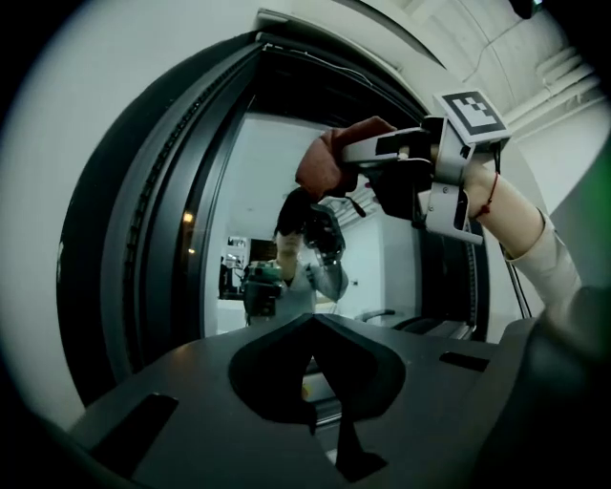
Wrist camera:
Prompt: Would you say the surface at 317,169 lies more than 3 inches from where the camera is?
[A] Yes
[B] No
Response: [A]

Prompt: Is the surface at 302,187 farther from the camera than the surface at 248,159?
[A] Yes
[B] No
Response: [B]

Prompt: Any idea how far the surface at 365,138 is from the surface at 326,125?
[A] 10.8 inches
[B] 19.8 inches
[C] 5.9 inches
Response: [B]

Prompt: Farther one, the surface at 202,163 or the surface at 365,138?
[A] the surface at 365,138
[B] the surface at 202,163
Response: [B]

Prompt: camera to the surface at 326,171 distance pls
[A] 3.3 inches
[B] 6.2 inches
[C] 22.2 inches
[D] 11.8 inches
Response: [B]

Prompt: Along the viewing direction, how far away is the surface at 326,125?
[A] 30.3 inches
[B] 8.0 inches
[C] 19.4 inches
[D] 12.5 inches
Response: [C]

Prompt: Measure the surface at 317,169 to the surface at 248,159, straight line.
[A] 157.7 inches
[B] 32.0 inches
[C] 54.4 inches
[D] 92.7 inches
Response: [D]

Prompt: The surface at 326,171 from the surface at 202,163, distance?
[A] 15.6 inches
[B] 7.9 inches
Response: [B]

